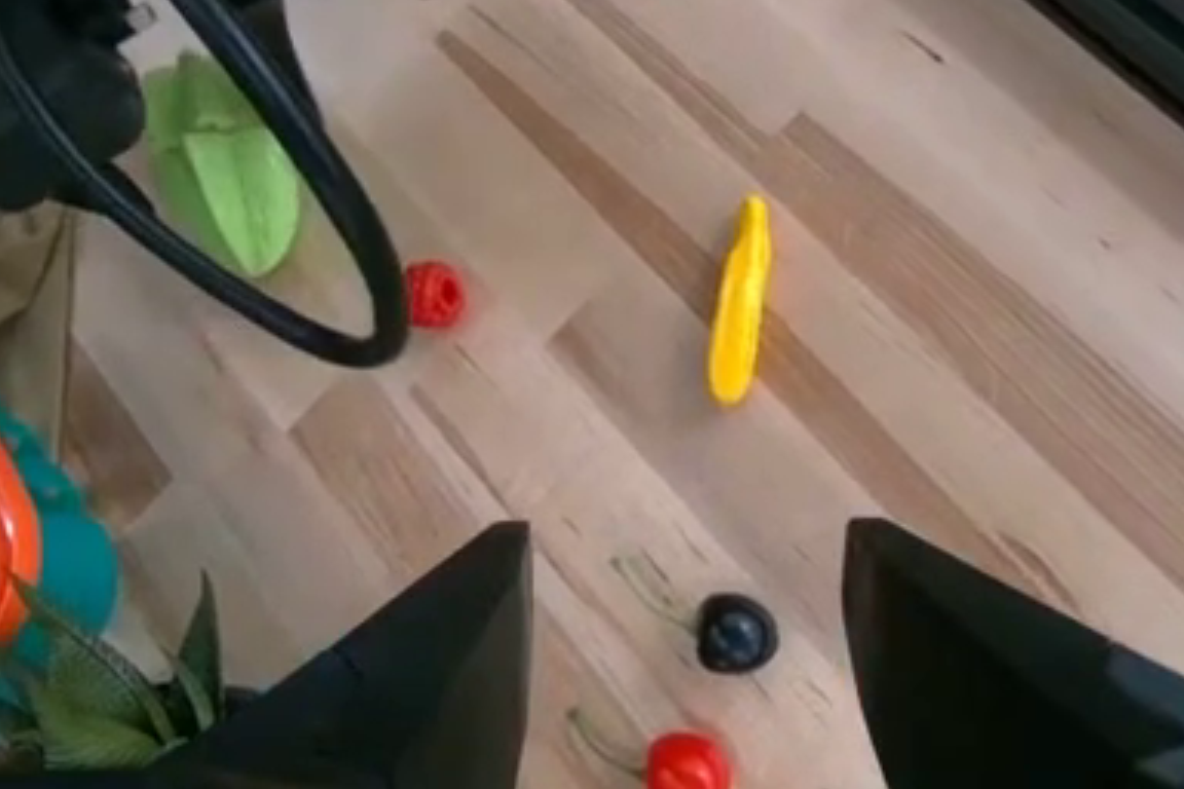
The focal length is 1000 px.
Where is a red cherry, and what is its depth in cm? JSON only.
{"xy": [686, 756], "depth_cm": 29.5}
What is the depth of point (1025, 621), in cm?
7.8
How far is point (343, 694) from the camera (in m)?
0.067
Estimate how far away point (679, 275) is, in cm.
32.4
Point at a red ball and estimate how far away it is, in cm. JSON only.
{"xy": [433, 275], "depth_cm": 32.9}
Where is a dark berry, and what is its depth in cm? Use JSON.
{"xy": [732, 621], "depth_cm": 29.0}
